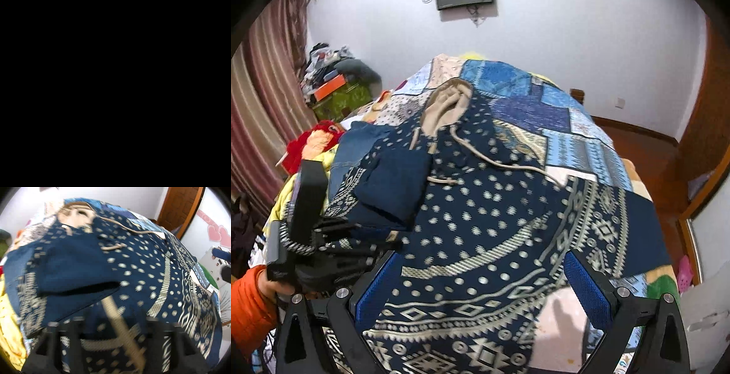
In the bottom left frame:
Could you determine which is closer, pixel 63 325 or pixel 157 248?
pixel 63 325

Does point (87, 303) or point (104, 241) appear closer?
point (87, 303)

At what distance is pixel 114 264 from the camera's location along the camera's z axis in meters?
0.16

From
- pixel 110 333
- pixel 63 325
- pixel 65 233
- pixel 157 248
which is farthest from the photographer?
pixel 157 248

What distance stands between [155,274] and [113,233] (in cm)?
13.0

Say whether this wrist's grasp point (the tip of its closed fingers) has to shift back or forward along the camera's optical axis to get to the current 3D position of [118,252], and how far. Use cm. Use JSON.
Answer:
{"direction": "forward", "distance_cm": 4.7}

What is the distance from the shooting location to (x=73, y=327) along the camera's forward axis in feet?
0.22

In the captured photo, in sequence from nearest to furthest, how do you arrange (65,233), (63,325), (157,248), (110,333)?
(63,325), (110,333), (65,233), (157,248)

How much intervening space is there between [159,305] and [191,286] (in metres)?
0.13

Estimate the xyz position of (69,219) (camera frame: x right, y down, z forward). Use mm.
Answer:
(-143, -186, 198)

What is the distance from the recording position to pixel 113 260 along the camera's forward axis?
168 mm

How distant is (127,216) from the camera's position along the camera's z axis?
0.34 metres

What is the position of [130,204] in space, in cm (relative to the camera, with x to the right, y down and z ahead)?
(26.0, -136.2, 116.6)

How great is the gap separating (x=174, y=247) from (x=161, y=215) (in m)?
2.04

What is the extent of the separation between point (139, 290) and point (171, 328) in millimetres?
90

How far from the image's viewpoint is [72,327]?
65mm

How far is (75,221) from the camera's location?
0.19 metres

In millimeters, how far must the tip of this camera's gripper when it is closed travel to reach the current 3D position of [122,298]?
13

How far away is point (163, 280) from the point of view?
0.17m

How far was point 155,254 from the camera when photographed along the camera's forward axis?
7.84 inches

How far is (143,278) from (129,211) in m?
0.46

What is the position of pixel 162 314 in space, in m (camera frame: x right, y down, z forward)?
(0.077, 0.058, 0.122)

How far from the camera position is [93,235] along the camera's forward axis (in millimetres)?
173

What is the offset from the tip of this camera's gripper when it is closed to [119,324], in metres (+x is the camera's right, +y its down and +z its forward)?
(0.006, 0.030, -0.015)

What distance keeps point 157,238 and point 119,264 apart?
15.9 cm

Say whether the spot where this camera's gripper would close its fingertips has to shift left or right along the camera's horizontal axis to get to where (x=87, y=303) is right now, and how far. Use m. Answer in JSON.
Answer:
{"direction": "left", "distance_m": 0.040}

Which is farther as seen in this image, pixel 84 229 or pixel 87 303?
pixel 84 229
